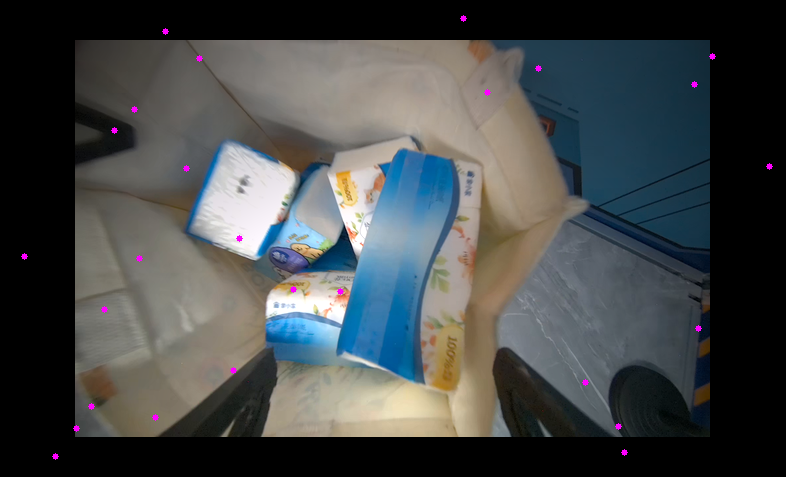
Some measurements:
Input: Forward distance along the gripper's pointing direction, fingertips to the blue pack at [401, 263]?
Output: approx. 0.046 m
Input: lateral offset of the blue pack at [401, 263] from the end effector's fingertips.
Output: right 0.008 m
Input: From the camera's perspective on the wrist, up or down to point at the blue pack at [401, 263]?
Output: up
